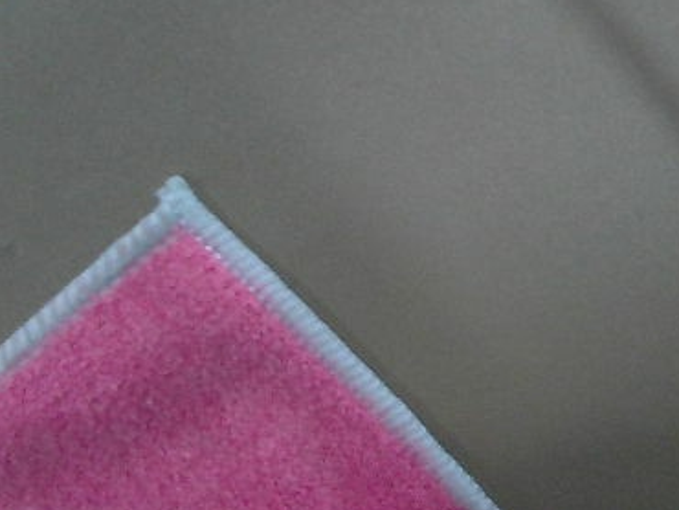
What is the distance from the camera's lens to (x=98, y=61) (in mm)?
175

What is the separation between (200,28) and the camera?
0.17 meters

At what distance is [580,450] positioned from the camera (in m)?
0.20

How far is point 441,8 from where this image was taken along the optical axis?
0.562 feet

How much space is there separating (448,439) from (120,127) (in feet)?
0.33

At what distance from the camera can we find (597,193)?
0.18 meters

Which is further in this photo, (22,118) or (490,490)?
(490,490)

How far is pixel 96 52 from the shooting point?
0.17m

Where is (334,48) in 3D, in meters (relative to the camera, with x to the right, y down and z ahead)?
(-0.001, -0.043, 0.174)

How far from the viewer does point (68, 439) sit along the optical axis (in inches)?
7.63

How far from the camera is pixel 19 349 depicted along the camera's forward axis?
19.0 cm

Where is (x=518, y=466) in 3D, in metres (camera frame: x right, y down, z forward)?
(0.041, 0.049, 0.197)

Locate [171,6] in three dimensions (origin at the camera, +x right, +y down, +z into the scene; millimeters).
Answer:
(-34, -51, 172)

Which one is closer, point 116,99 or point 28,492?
point 116,99

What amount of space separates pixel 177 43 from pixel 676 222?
113 mm

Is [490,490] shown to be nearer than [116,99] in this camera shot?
No

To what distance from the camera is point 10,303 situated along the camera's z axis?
0.19 m

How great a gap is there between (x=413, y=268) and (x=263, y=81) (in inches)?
2.03

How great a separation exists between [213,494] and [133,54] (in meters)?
0.10
